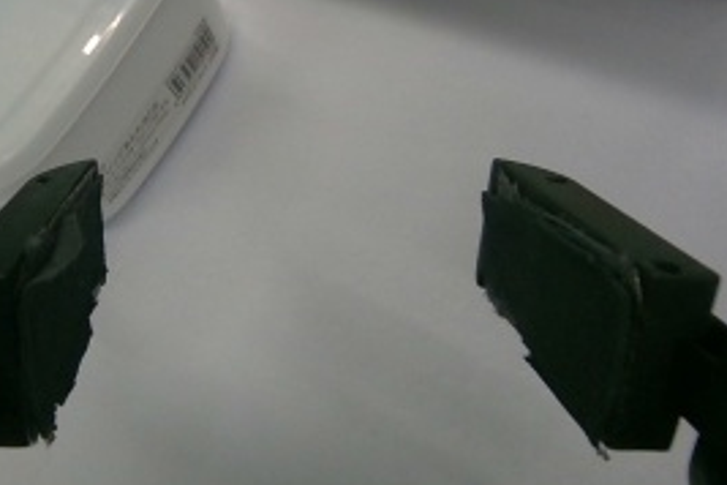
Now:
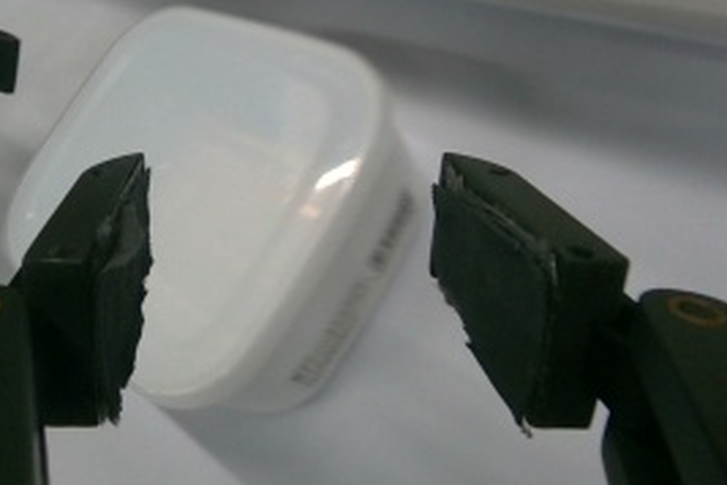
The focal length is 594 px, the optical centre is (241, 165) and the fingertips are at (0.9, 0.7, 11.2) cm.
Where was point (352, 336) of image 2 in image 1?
[155, 157]
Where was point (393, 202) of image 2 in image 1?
[190, 31]
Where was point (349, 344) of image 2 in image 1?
[152, 165]
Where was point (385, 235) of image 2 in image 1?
[183, 61]
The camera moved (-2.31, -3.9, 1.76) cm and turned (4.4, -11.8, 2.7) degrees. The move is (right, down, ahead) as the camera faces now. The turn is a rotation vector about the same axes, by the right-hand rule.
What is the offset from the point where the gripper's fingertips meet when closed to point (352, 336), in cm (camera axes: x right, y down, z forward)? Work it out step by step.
Same point in image 1: (155, 157)
Lens distortion: small
With the camera's turn undone = (155, 157) rotated by (-4.4, 11.8, -2.7) degrees = (279, 204)
Disparity in y = 204 - 336 = -132 px
Pixels from centre = 204 - 165 = 39 px
Depth = (focal length · move down - pixels from centre · move ahead) / disparity = (594 · (-3.9) - 39 · 1.76) / (-132) = (-2316.6 - 68.64) / (-132) = -2385.24 / (-132) = 18.1 cm
Right of the camera = (x - centre x) · depth / focal length = (352 - 241) · 18.1 / 594 = 3.4 cm
Down from the camera = (y - centre y) · depth / focal length = (336 - 165) · 18.1 / 594 = 5.2 cm
From the fingertips = (right, down, depth) - fingertips = (3.4, 5.2, 18.1) - (0.9, 0.7, 11.2) = (2.5, 4.5, 6.9) cm
Between the fingers? no
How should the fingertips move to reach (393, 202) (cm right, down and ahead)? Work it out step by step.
Same point in image 1: (190, 31)
Lens distortion: small
With the camera's turn undone = (190, 31) rotated by (-4.4, 11.8, -2.7) degrees = (308, 78)
Disparity in y = 78 - 202 = -124 px
Pixels from centre = 78 - 165 = -87 px
Depth = (focal length · move down - pixels from centre · move ahead) / disparity = (594 · (-3.9) - (-87) · 1.76) / (-124) = (-2316.6 - (-153.12)) / (-124) = -2163.48 / (-124) = 17.4 cm
Right of the camera = (x - centre x) · depth / focal length = (393 - 241) · 17.4 / 594 = 4.5 cm
Down from the camera = (y - centre y) · depth / focal length = (202 - 165) · 17.4 / 594 = 1.1 cm
From the fingertips = (right, down, depth) - fingertips = (4.5, 1.1, 17.4) - (0.9, 0.7, 11.2) = (3.6, 0.4, 6.2) cm
Between the fingers? no
